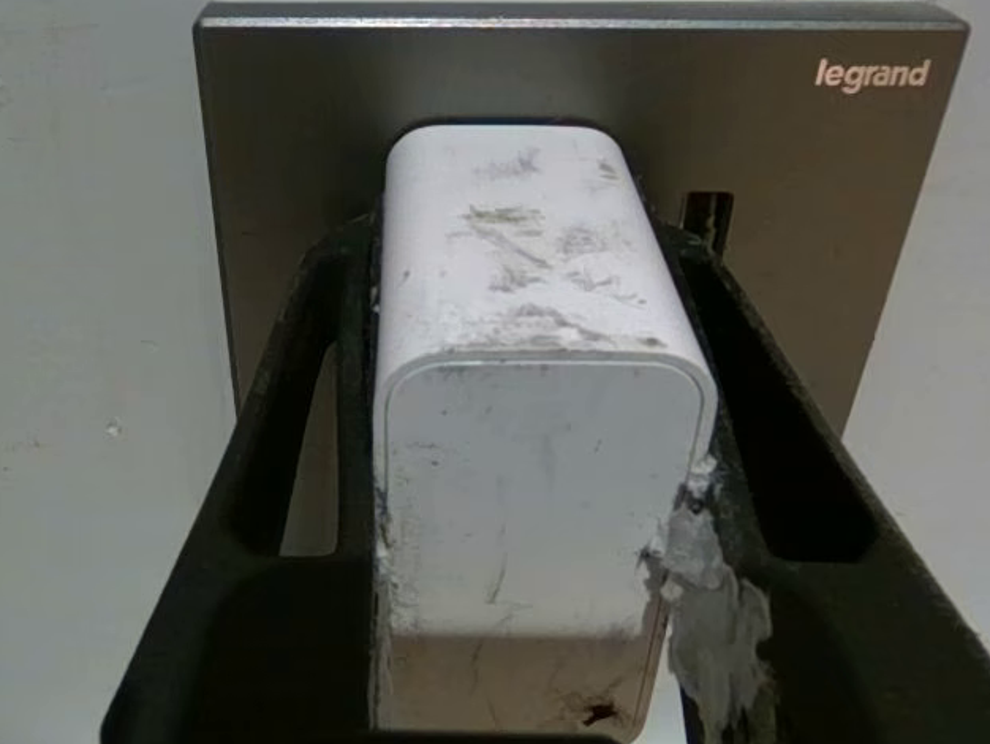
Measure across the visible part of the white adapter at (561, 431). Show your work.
True size ≈ 3.0 cm
Endpoints: (373, 423), (709, 439)
Size in pixels = √((709 − 373)² + (439 − 423)²) = 336 px
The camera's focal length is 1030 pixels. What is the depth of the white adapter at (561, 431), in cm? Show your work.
Distance from the camera = focal length × true size ÷ size in pixels = 1030 × 3.0 ÷ 336 = 9.2 cm
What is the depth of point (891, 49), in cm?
11.5
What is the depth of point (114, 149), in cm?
12.9
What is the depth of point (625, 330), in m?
0.09
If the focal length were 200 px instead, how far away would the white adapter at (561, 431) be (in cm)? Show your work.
Distance from the camera = focal length × true size ÷ size in pixels = 200 × 3.0 ÷ 336 = 1.8 cm
